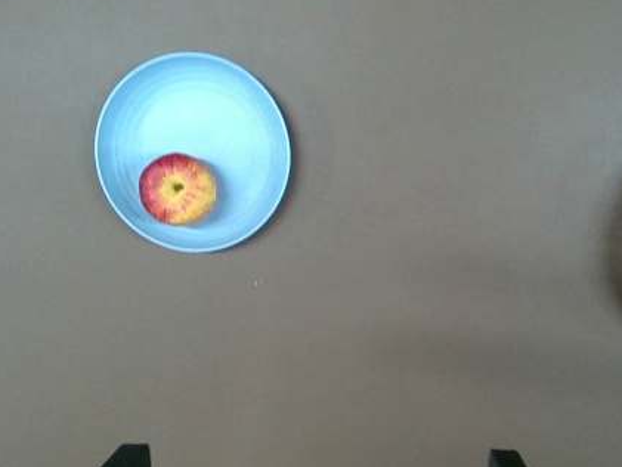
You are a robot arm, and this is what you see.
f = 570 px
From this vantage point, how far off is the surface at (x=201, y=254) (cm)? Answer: 63.6 centimeters
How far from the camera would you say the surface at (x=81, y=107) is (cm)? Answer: 62.4 centimeters
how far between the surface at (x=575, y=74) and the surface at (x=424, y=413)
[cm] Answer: 40.5 centimeters
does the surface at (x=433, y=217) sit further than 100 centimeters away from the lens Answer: no
